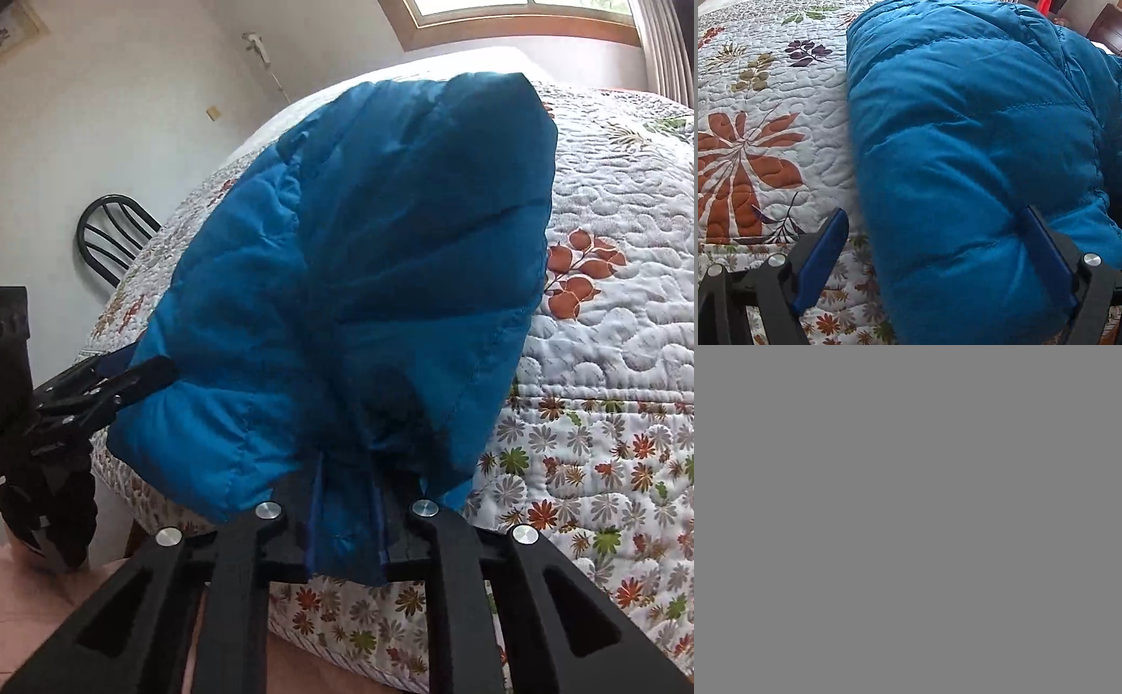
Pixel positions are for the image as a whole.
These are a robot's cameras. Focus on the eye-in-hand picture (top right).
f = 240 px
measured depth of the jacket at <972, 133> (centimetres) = 11.9
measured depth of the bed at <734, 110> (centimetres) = 21.2
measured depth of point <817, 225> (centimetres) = 16.0
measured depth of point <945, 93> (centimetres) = 12.4
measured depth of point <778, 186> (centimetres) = 17.1
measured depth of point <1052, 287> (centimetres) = 7.2
